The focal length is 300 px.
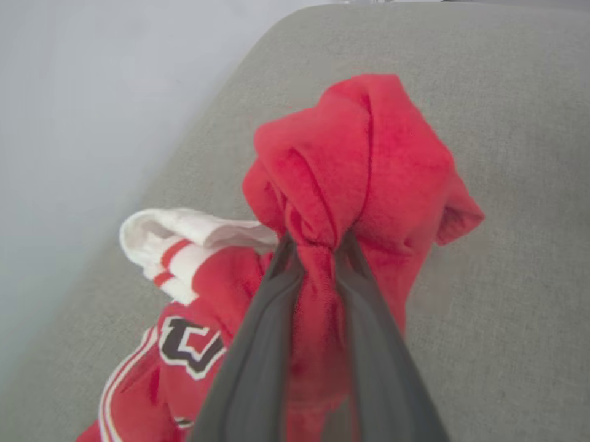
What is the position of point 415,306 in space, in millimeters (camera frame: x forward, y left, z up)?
(193, -79, -57)

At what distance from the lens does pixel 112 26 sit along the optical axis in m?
0.404

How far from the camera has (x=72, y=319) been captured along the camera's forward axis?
28.1 cm

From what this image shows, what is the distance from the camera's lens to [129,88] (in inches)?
17.50

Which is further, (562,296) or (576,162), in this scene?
(576,162)

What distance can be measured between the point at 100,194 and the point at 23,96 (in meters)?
0.146

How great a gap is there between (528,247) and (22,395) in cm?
41.1

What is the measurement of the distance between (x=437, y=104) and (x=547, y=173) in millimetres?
119

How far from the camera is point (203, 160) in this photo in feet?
1.102

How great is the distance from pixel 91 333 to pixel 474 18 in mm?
547

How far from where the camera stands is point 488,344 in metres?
0.172

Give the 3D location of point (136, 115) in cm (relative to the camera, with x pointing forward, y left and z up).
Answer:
(46.3, 23.5, 15.8)

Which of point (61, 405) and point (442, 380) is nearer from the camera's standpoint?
point (442, 380)

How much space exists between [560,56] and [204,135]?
0.406 m

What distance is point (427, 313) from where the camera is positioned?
0.621ft

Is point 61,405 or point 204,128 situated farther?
point 204,128

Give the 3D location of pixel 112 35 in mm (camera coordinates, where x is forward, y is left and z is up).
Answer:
(407, 242, 247)

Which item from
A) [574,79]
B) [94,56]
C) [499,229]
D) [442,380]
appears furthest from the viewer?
[94,56]

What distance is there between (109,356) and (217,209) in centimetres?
14.2

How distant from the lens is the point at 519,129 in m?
0.245

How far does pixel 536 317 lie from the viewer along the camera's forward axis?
173mm

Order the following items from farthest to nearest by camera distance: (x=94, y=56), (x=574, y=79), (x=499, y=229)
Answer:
(x=94, y=56) → (x=574, y=79) → (x=499, y=229)

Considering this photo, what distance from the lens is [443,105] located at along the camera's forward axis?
0.280 m
